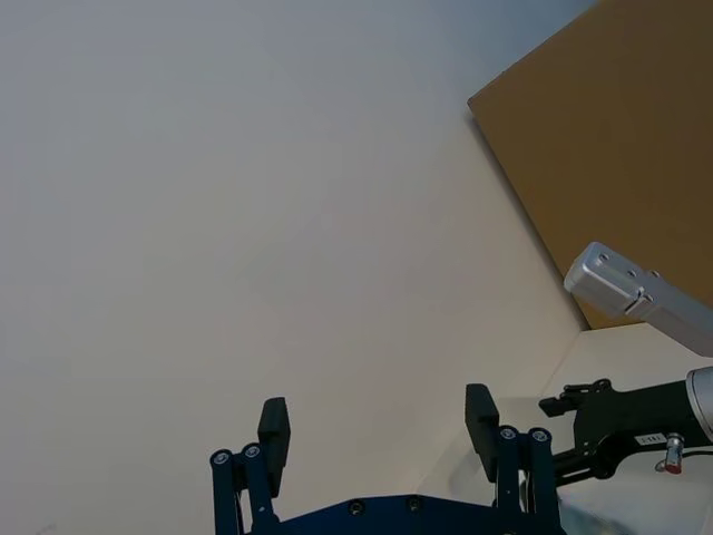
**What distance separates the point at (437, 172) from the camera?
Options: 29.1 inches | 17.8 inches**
29.1 inches

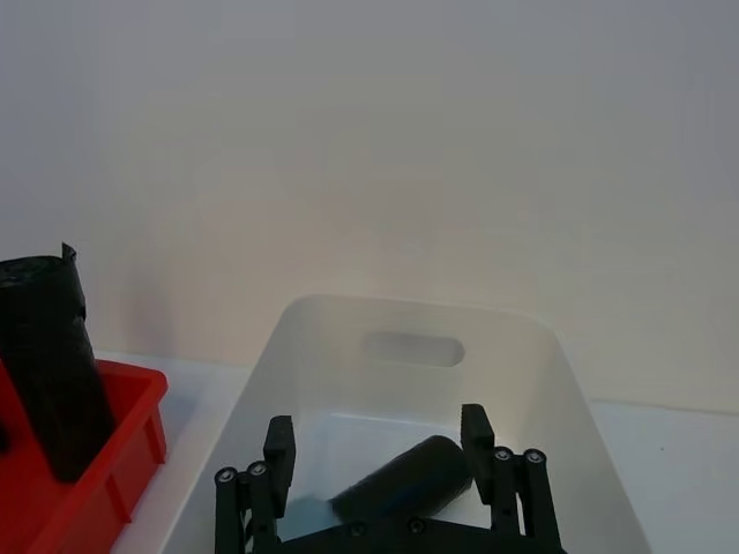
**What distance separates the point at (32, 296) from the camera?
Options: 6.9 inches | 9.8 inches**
9.8 inches

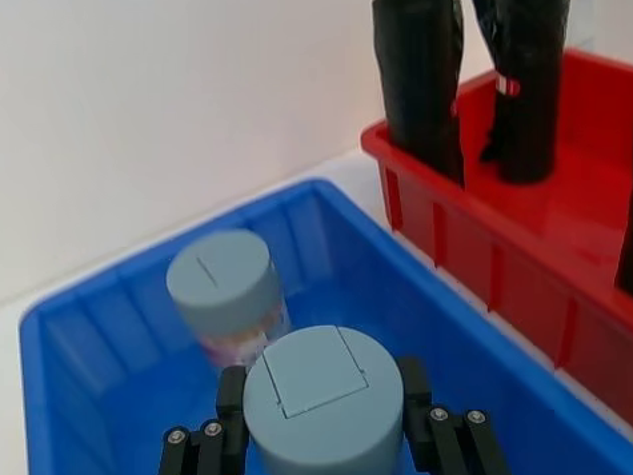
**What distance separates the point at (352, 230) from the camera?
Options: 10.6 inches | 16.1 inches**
10.6 inches

